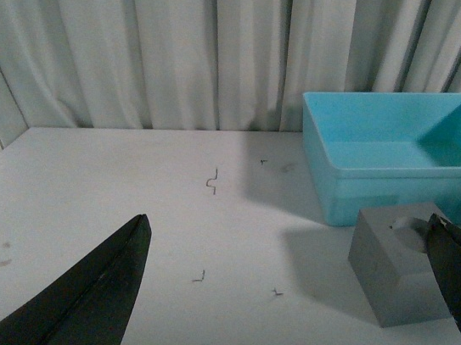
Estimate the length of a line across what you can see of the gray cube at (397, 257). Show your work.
Real size: about 11.7 cm
Endpoints: (393, 206), (404, 323)
Size in the image = sqrt((404 - 393)^2 + (323 - 206)^2) = 118 px
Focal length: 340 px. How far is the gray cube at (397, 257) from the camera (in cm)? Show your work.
Distance = focal length * real size / size in the image = 340 * 11.7 / 118 = 33.7 cm
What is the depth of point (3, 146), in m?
0.614
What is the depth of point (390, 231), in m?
0.340
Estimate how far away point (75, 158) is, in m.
0.589
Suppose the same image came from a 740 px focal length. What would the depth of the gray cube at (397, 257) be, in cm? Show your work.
Distance = focal length * real size / size in the image = 740 * 11.7 / 118 = 73.4 cm
